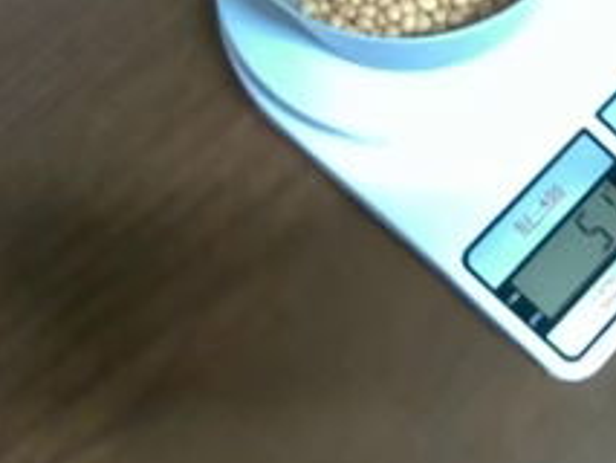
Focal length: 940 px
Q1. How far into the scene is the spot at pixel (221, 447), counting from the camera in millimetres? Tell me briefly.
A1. I'd estimate 349 mm.

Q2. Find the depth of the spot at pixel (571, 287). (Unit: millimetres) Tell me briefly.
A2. The depth is 323 mm.

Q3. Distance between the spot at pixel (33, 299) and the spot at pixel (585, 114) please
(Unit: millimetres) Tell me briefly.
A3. Roughly 218 mm.

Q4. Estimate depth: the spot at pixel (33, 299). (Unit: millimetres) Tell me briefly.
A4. It's 380 mm away.

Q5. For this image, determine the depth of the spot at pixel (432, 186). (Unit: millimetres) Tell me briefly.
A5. Roughly 338 mm.

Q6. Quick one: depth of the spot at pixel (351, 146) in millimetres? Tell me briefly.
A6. Its depth is about 348 mm.

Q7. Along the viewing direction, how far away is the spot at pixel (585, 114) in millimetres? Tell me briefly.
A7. The depth is 335 mm.

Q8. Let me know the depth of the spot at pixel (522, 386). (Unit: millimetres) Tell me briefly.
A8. Maybe 333 mm.

